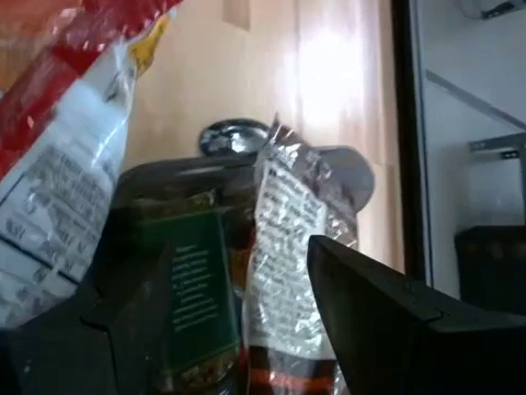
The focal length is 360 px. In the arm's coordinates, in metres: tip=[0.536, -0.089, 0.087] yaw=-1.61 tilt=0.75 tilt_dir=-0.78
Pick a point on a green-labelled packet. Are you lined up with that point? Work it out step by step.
Green-labelled packet: at (193, 286)
Going straight down, the gripper lands at: (239, 257)
Offset right in the image ≈ 0.005 m (as if seen from straight overhead; perspective puts the point's pixel left of the landing spot)
Offset up in the image ≈ -0.012 m
Image right, in the arm's axes = (cos(yaw), sin(yaw)) = (cos(-1.61), sin(-1.61)) = (-0.039, -0.999)
Image up, in the arm's axes = (-sin(yaw), cos(yaw)) = (0.999, -0.039)
Move = offset right × image right + offset up × image up = 0.005 × (-0.039, -0.999) + (-0.012) × (0.999, -0.039) = (-0.012, -0.005) m
Goal = tip + move = (0.536, -0.089) + (-0.012, -0.005) = (0.524, -0.094) m
Length of the move = √((-0.012)² + (-0.005)²) = 0.013 m
Lined up (within 0.02 m)? 0.013 < 0.02, so yes
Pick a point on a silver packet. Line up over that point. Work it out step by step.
Silver packet: at (287, 241)
Going straight down, the gripper lands at: (239, 257)
Offset right in the image ≈ 0.021 m
Offset up in the image ≈ 0.006 m
Image right, in the arm's axes = (cos(yaw), sin(yaw)) = (cos(-1.61), sin(-1.61)) = (-0.039, -0.999)
Image up, in the arm's axes = (-sin(yaw), cos(yaw)) = (0.999, -0.039)
Move = offset right × image right + offset up × image up = 0.021 × (-0.039, -0.999) + 0.006 × (0.999, -0.039) = (0.005, -0.021) m
Goal = tip + move = (0.536, -0.089) + (0.005, -0.021) = (0.541, -0.110) m
Length of the move = √(0.005² + (-0.021)²) = 0.022 m
Lined up already (within 0.02 m)? 0.022 ≥ 0.02, so no
